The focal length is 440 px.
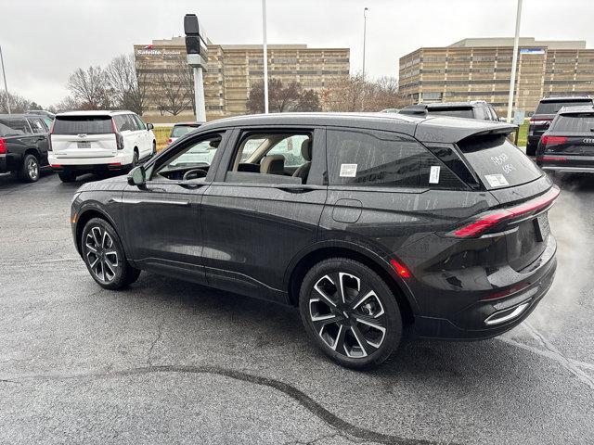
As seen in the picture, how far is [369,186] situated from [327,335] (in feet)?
3.66

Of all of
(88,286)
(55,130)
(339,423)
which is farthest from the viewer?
(55,130)

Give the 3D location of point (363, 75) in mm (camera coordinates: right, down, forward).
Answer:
(6370, -14120, 42406)

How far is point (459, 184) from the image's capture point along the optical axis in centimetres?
266

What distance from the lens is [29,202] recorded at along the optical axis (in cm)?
991

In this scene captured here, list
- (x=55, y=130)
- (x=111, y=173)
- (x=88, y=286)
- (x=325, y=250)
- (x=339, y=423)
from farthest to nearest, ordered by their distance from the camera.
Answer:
(x=111, y=173) > (x=55, y=130) > (x=88, y=286) > (x=325, y=250) > (x=339, y=423)

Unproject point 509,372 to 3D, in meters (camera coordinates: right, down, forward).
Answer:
(1.45, 1.02, 3.01)

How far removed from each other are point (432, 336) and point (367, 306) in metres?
0.45

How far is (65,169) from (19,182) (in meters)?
2.60

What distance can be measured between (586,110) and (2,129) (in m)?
13.6

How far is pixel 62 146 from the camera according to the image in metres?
10.9

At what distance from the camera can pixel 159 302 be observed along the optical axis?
14.1ft

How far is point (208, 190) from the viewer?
3660mm

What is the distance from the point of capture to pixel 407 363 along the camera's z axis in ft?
10.3

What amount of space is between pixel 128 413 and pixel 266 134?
220cm

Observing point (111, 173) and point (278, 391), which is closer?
point (278, 391)

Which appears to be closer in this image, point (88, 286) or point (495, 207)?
point (495, 207)

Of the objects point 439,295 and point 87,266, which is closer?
point 439,295

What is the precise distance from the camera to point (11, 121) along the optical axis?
472 inches

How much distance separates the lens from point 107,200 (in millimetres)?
4426

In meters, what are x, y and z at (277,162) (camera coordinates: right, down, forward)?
(-0.16, -0.50, 3.72)

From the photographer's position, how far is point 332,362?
10.5 feet

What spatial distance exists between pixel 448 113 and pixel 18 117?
11.5 meters
